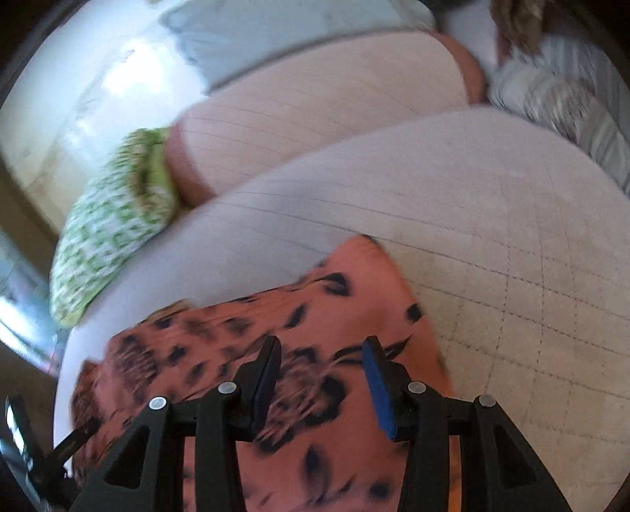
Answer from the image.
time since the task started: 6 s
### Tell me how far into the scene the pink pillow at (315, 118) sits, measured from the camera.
Approx. 38.5 cm.

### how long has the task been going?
6 seconds

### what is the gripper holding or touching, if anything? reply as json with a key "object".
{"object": "orange cloth with a dark floral print"}

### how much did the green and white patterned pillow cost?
i can't tell its price from the photo.

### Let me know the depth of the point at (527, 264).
Approx. 13.9 cm.

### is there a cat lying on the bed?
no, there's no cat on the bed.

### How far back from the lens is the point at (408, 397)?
Approx. 7.1 cm.

